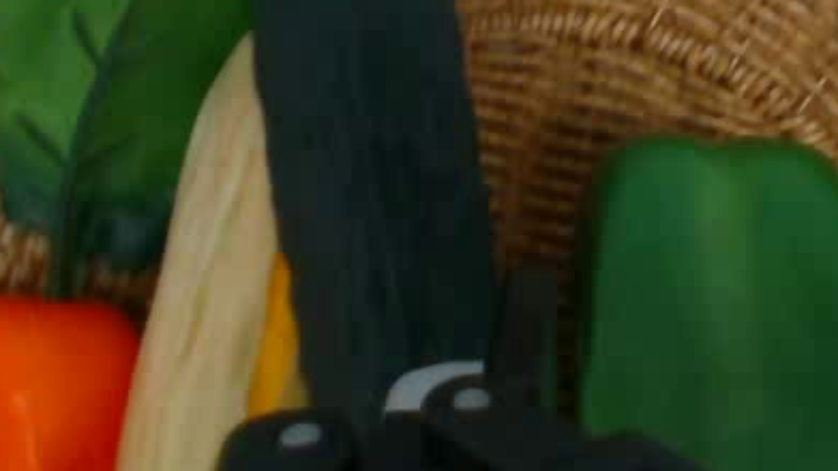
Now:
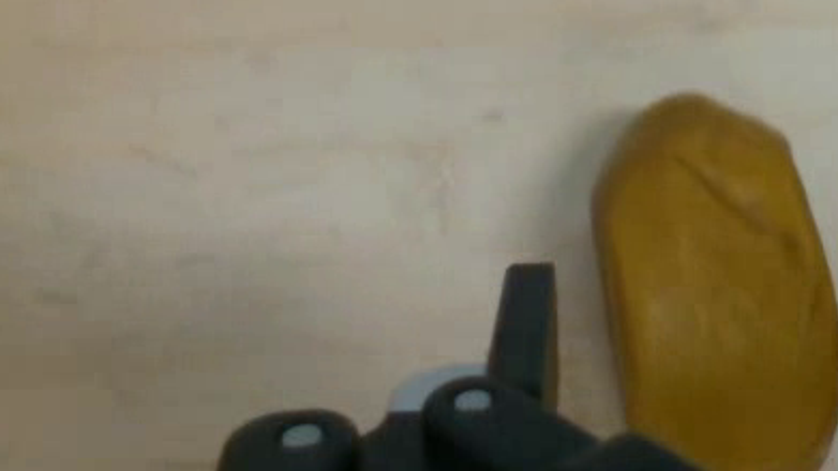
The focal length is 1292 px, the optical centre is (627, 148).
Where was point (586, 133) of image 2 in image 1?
out of view
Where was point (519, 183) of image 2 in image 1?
out of view
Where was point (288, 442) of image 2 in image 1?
on the gripper
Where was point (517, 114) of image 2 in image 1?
out of view
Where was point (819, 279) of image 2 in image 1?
out of view
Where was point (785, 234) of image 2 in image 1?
out of view
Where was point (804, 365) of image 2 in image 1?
out of view
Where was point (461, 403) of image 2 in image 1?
on the gripper
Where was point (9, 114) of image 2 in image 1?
out of view
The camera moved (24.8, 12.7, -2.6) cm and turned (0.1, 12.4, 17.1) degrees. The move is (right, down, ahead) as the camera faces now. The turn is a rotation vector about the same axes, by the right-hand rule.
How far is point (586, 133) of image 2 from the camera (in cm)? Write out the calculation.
In image 1: out of view, so can't triangulate
Depth ≈ 32.4 cm
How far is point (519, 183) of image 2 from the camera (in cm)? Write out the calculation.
In image 1: out of view, so can't triangulate
Depth ≈ 31.8 cm
